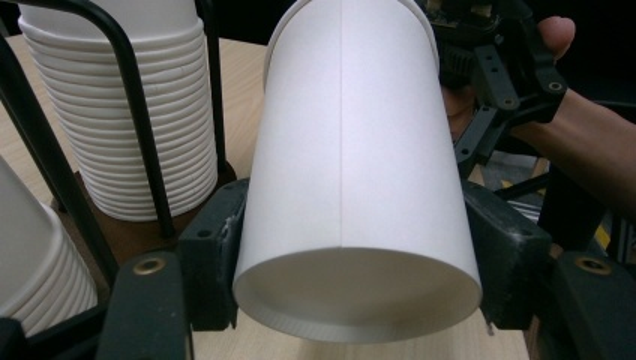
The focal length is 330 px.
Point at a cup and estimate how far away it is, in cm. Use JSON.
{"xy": [353, 186], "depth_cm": 6.3}
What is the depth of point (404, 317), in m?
0.081
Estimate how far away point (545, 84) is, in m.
0.147
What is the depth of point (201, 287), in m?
0.070
